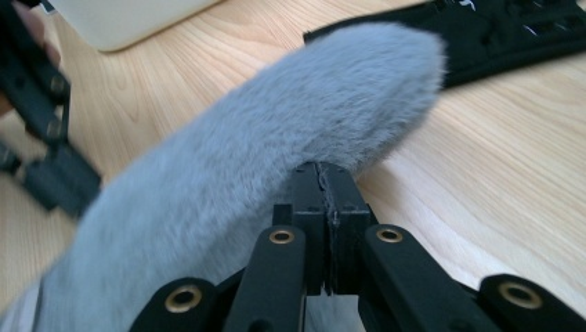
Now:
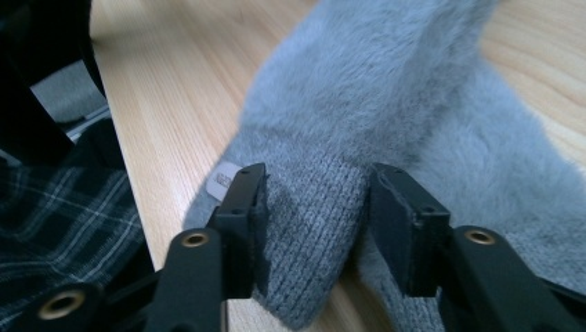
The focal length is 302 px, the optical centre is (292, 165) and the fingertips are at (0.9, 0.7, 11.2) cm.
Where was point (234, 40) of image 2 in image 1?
[123, 143]
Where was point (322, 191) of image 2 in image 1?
out of view
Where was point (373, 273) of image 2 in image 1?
out of view
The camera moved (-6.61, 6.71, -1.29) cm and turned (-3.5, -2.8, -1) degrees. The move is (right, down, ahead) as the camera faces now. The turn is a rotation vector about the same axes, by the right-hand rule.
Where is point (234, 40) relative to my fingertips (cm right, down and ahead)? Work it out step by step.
Match in image 1: (123, 143)
Lens distortion: small
Without the rotation = (123, 143) rotated by (3.5, 2.8, 1) degrees = (141, 122)
Parallax in x = 141 - 234 = -93 px
Pixels from centre = 141 - 292 = -151 px
Depth = (focal length * move right - pixels from centre * move ahead) / parallax = (302 * (-6.61) - (-151) * (-1.29)) / (-93) = (-1996.22 - 194.79) / (-93) = -2191.01 / (-93) = 23.6 cm
Right of the camera = (x - centre x) * depth / focal length = (234 - 292) * 23.6 / 302 = -4.5 cm
Down from the camera = (y - centre y) * depth / focal length = (40 - 165) * 23.6 / 302 = -9.8 cm
Offset = (right, down, depth) - fingertips = (-4.5, -9.8, 23.6) - (0.9, 0.7, 11.2) = (-5.4, -10.5, 12.4) cm
If I closed now, would that point be between the fingertips? no
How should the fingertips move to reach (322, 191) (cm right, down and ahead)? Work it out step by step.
Match in image 1: out of view, so can't triangulate
Estimated depth ≈ 10.2 cm
Right of the camera = (x - centre x) * depth / focal length = (322 - 292) * 10.2 / 302 = 1.0 cm
Down from the camera = (y - centre y) * depth / focal length = (191 - 165) * 10.2 / 302 = 0.9 cm
Offset = (right, down, depth) - fingertips = (1.0, 0.9, 10.2) - (0.9, 0.7, 11.2) = (0.1, 0.2, -1.0) cm
If I closed now, would that point be between the fingertips? yes
